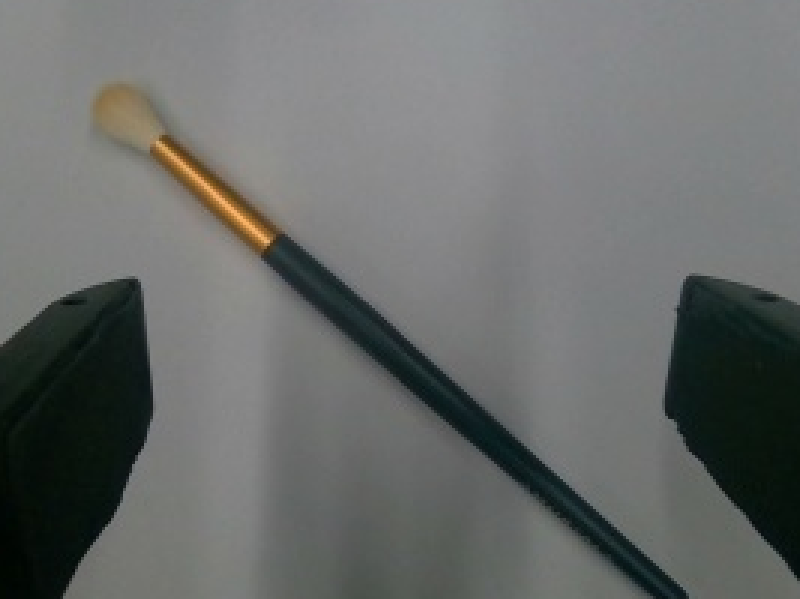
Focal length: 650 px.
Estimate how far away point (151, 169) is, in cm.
15.1
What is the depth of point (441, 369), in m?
0.141
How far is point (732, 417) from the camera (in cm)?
8.2
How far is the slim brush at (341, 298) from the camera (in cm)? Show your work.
Actual span: about 16.3 cm
Opposite edges: (99, 92), (679, 584)
Span in the image = sqrt((679 - 99)^2 + (584 - 92)^2) = 761 px
Depth = focal length * actual span / span in the image = 650 * 16.3 / 761 = 13.9 cm
